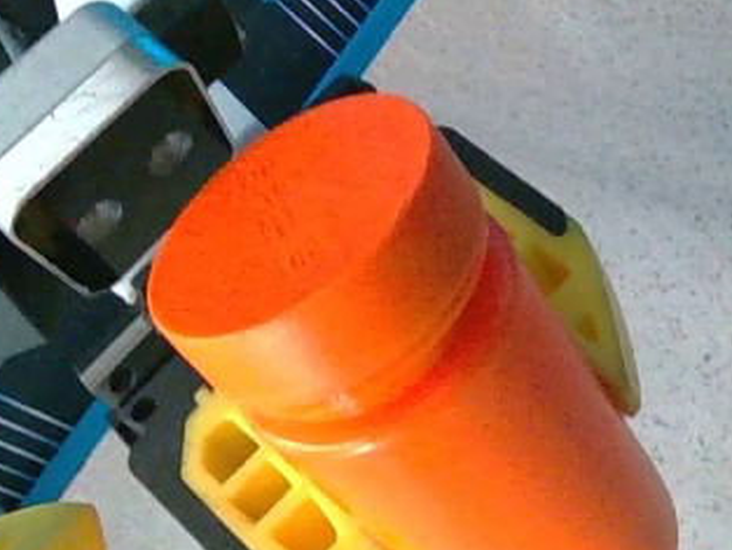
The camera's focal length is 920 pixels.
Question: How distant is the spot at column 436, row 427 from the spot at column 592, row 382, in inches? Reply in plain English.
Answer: In the real scene, the spot at column 592, row 382 and the spot at column 436, row 427 are separated by 1.6 in, point to point.

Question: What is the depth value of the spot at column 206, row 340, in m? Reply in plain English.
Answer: The camera is separated from the spot at column 206, row 340 by 0.116 m.

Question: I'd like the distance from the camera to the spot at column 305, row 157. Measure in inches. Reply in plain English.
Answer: The camera is separated from the spot at column 305, row 157 by 5.3 in.

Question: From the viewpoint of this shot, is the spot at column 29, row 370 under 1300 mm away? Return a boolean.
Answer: True

